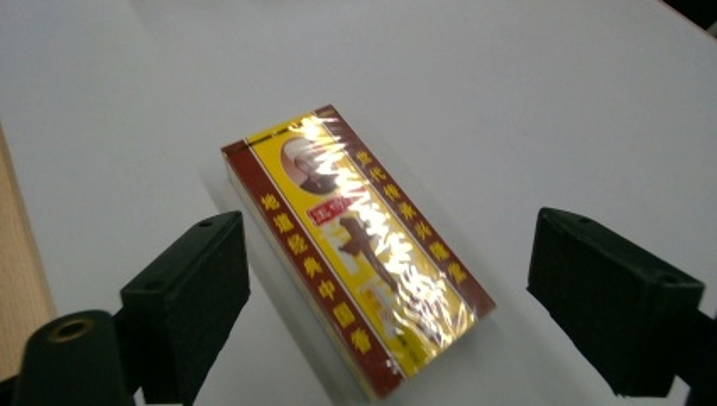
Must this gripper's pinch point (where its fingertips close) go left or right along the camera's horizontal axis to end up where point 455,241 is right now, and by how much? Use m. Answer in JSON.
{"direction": "right", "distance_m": 0.041}

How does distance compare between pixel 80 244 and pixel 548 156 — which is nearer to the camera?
pixel 80 244

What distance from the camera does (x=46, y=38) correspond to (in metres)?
0.207

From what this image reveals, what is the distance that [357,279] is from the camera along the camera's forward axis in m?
0.140

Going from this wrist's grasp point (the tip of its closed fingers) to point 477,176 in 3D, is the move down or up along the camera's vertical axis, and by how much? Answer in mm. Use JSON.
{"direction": "up", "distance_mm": 21}

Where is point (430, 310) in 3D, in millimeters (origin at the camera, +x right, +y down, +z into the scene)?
(27, 41, 139)

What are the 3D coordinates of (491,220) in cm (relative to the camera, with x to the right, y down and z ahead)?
(7.1, 1.0, 19.6)

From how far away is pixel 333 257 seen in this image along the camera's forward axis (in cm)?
14.3

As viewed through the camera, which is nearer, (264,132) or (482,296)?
(482,296)

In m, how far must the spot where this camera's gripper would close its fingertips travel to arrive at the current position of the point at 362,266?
0.037

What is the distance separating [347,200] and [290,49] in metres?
0.129

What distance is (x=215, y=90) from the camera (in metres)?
0.208

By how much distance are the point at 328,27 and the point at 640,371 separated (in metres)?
0.248

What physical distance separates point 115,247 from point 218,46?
13.6cm

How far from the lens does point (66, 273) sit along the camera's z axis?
149 millimetres

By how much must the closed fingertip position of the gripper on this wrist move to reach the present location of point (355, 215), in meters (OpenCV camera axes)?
(-0.010, -0.001, 0.041)

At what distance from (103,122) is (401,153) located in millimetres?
156

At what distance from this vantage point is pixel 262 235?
0.558 ft

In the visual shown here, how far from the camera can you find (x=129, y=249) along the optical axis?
6.20 inches

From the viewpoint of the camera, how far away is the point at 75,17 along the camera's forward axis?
0.223m

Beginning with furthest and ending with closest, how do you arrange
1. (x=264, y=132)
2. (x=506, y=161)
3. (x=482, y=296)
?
(x=506, y=161), (x=264, y=132), (x=482, y=296)

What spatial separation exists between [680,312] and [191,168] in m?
0.185

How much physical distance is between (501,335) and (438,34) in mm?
209

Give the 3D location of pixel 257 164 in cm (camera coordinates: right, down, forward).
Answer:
(-4.3, -1.6, 15.9)

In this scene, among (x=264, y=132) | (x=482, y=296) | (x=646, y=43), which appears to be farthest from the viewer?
(x=646, y=43)

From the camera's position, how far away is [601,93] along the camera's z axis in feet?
0.869

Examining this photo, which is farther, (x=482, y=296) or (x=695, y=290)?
(x=482, y=296)
